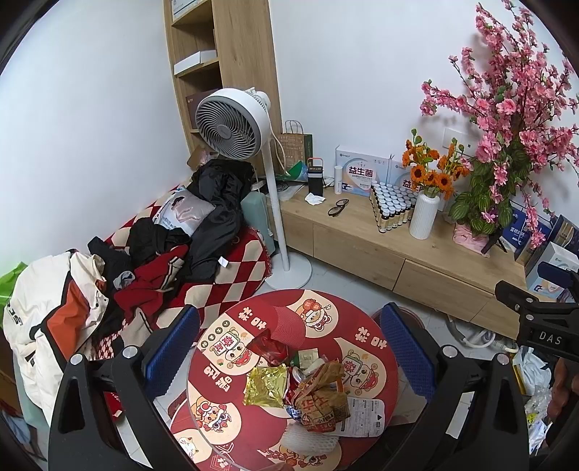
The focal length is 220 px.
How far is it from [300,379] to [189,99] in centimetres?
141.1

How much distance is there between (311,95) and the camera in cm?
100.4

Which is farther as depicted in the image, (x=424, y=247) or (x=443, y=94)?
(x=424, y=247)

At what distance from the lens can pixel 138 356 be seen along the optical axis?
0.064 metres

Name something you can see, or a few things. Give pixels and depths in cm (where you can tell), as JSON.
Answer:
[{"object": "white foam net sleeve", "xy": [308, 440]}, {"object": "gold foil wrapper", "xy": [264, 386], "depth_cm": 44.2}, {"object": "low wooden cabinet", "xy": [355, 243], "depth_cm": 91.9}, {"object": "checkered red blanket", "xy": [232, 283], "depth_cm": 105.0}, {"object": "red foil wrapper", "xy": [270, 348], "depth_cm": 54.1}, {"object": "small pale packet", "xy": [308, 357], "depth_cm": 54.0}]

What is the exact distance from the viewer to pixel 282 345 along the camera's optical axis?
54.8cm

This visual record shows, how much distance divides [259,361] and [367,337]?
314 mm

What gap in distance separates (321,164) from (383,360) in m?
1.075

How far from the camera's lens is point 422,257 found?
75.8cm

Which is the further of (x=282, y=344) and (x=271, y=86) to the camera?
(x=271, y=86)

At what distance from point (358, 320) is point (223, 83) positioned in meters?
1.104

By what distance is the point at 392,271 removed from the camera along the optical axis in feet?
2.876

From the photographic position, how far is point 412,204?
85.8 cm

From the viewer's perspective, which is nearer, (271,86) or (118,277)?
(118,277)

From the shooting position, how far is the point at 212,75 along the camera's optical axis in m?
1.088

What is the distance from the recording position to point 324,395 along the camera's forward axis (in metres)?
0.393

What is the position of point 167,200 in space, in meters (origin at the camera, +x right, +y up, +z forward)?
(-0.651, 0.219, 1.067)

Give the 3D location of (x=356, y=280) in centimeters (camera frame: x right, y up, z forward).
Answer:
(40.6, -23.2, 125.5)
